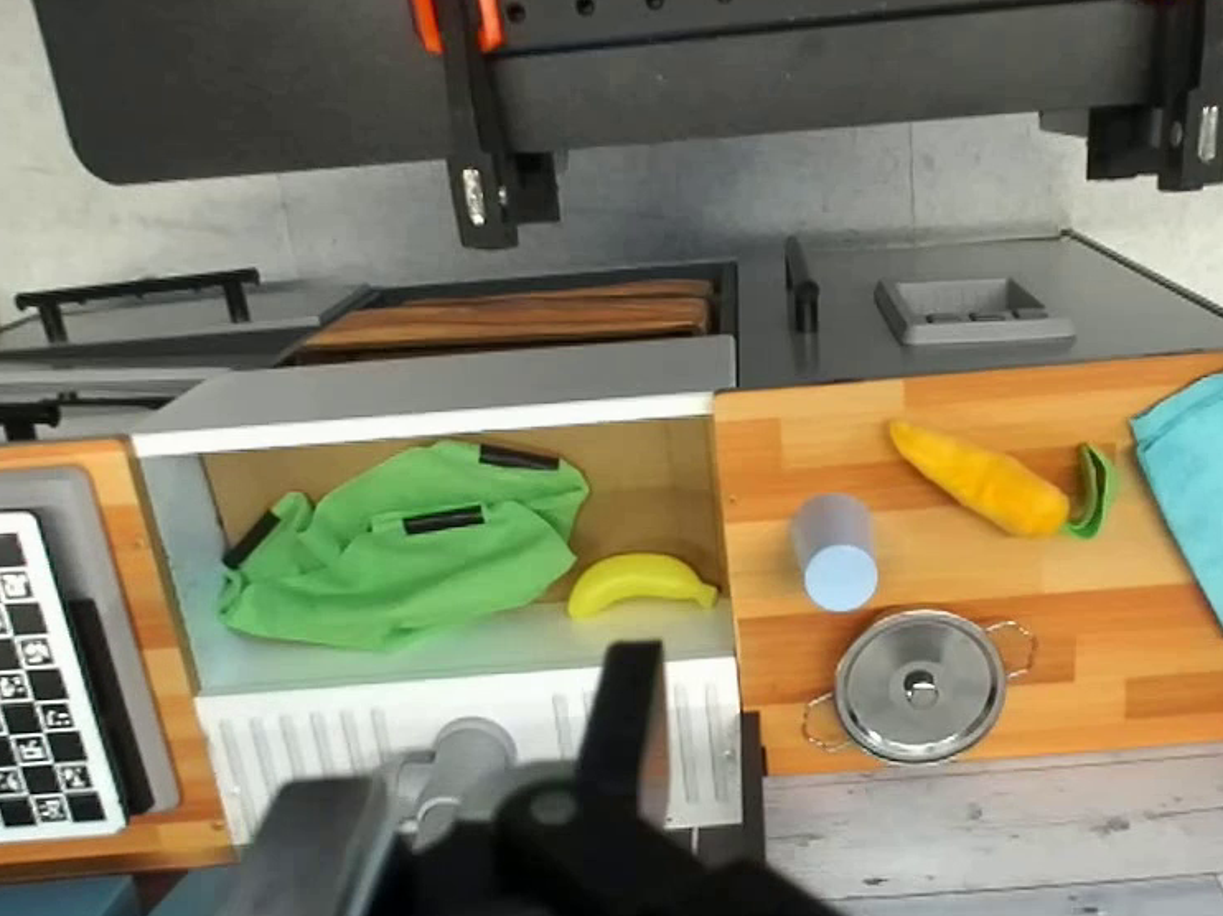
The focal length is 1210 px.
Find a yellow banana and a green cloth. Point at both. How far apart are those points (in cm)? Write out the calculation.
Yellow banana: at (641, 584), depth: about 80.5 cm
Green cloth: at (407, 554), depth: about 77.2 cm
Gap in the image plane: about 14.7 cm
Depth gap = 80.5 - 77.2 = 3.3 cm
Total distance = sqrt(gap in the image plane^2 + depth gap^2) = sqrt(14.7^2 + 3.3^2) = 15.1 cm
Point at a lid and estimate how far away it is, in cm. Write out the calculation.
Position in the image: (956, 691)
Opposite edges: (850, 648), (991, 727)
Size in the image = sqrt((991 - 850)^2 + (727 - 648)^2) = 162 px
True size: about 9.4 cm
Distance from the camera = focal length * true size / size in the image = 1210 * 9.4 / 162 = 70.2 cm
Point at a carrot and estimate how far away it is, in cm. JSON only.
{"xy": [984, 480], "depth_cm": 65.9}
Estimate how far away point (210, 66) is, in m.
0.471
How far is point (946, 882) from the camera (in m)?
0.629
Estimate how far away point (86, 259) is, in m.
1.237
